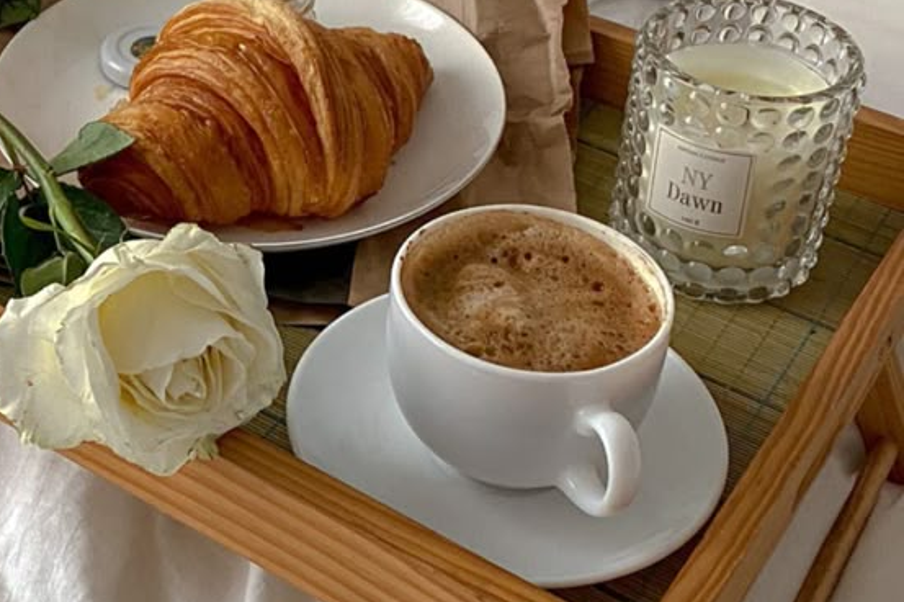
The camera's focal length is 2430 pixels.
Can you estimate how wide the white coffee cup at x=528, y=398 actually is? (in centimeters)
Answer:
~9.2 centimeters
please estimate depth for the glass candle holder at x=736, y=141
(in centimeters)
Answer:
~89.5 centimeters
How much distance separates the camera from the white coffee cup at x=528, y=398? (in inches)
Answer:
~30.4 inches
